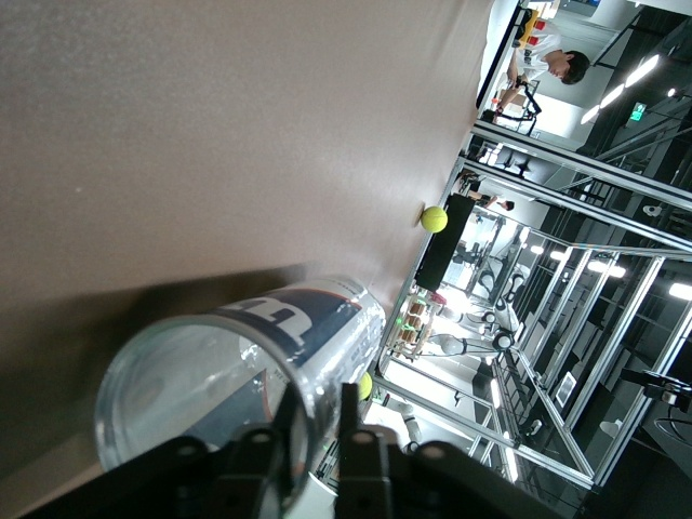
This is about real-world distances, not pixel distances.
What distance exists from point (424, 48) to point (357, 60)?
6.85 inches

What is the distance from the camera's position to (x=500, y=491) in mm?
95

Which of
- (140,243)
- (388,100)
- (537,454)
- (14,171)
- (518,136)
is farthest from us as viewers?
(537,454)

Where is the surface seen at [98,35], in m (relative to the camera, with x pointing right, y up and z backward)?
(-0.058, 0.053, -0.096)

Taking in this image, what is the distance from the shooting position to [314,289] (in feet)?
0.708

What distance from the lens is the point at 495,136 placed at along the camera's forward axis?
1371 mm

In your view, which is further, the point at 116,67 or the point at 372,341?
the point at 372,341

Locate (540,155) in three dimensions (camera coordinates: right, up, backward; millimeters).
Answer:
(622, 356, -1360)

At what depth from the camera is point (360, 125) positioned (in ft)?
0.996

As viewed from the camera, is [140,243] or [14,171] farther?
[140,243]

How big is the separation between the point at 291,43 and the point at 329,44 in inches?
1.52

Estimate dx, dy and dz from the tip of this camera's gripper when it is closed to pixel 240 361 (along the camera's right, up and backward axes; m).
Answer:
(-0.045, 0.012, -0.050)

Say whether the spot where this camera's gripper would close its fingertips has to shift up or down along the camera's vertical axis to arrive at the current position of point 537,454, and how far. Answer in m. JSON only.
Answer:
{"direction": "down", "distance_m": 0.826}

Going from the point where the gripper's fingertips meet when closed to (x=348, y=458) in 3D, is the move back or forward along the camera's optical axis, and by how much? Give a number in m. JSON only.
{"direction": "back", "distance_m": 0.060}

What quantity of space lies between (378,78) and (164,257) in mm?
215

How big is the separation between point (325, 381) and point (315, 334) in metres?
0.019

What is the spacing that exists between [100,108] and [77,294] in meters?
0.054

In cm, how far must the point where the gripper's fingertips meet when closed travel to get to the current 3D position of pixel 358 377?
3.9

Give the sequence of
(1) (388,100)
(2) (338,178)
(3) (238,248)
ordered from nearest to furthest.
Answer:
(3) (238,248) → (2) (338,178) → (1) (388,100)

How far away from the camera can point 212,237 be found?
0.178 m

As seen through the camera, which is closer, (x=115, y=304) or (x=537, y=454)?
(x=115, y=304)

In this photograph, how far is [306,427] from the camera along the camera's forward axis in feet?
0.440

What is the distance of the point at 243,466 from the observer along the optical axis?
10.1 cm

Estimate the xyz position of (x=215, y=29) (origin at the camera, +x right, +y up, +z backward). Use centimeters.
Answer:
(-4.2, 7.3, -13.0)

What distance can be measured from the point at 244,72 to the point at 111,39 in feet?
0.193

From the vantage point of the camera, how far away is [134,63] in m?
0.108

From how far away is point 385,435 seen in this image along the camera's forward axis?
0.122 m
